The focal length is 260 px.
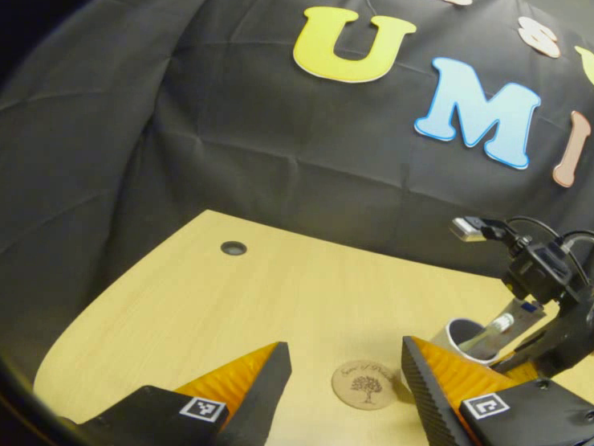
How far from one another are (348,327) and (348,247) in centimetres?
35.1

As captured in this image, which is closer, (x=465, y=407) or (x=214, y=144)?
(x=465, y=407)

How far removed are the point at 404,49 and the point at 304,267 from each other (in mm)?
762

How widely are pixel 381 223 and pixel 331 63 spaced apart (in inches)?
22.74

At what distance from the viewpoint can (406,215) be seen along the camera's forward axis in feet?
2.386

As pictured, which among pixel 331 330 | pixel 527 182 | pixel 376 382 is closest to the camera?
pixel 376 382

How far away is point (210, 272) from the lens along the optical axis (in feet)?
1.629

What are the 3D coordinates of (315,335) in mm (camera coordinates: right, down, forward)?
(24, 210, 386)

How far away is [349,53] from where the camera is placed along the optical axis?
597mm

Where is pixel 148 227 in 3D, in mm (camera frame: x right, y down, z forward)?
(-620, 18, 934)

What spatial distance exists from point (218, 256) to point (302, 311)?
236mm

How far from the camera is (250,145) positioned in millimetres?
748

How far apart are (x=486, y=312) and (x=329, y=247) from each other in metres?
0.488

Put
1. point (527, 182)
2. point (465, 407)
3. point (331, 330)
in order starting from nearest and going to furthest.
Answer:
point (465, 407) < point (331, 330) < point (527, 182)

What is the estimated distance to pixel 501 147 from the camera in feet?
1.877

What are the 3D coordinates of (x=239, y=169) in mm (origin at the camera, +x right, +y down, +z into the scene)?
(-185, -187, 782)

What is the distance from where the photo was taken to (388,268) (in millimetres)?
660

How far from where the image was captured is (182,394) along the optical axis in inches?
2.96

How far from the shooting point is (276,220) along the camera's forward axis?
81.5cm

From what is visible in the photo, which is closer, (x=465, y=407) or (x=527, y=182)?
(x=465, y=407)

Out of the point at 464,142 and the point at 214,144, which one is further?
the point at 214,144

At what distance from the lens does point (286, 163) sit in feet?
2.451

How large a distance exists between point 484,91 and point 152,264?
102.3 cm
